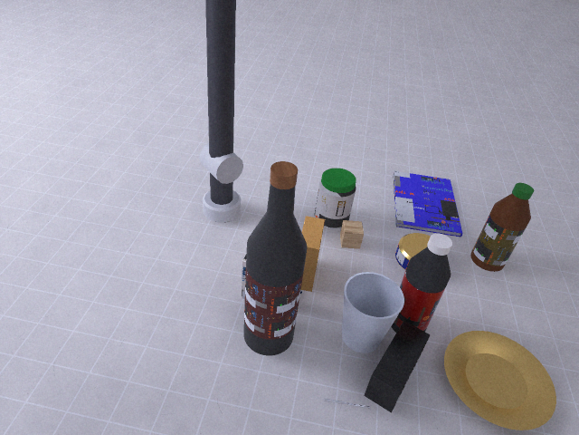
Say the depth of the bottle at pixel [424, 283]. (in centimeters) Return JSON.
Answer: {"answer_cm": 62.5}
I need the actual distance from the box at pixel [313, 246] to the bottle at pixel [424, 283], not the on-screen one. (in centimeters) Return JSON.
Answer: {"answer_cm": 17.3}
Between the box at pixel [313, 246] and the book at pixel [425, 204], which is at greater depth? Return JSON.
Answer: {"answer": "book"}
Range to the spot at pixel [63, 373]? (in centimeters) Return JSON.
Answer: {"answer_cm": 60.9}
Find the depth of the cup at pixel [371, 302]. (in centimeters) Return JSON.
Answer: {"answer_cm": 69.2}
Estimate the camera's range to the spot at pixel [225, 67]. (in centimeters) Return JSON.
Answer: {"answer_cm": 69.0}
Which one's further back, the spot at pixel [466, 143] or the spot at pixel [283, 321]? Return JSON.
Answer: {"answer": "spot at pixel [466, 143]"}
